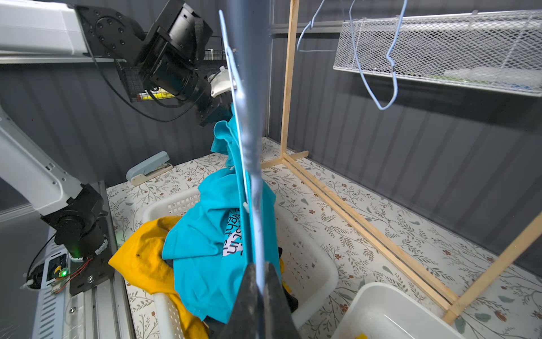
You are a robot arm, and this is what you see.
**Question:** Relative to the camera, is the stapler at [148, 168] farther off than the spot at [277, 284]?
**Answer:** Yes

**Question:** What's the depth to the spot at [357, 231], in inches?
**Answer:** Approx. 20 inches

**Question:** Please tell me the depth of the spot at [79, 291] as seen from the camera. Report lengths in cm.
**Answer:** Approx. 37 centimeters

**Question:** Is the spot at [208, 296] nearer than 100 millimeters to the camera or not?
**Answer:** No

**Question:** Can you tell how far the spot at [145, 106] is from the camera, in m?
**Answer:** Approx. 0.66 meters

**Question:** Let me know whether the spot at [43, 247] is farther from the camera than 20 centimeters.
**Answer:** Yes

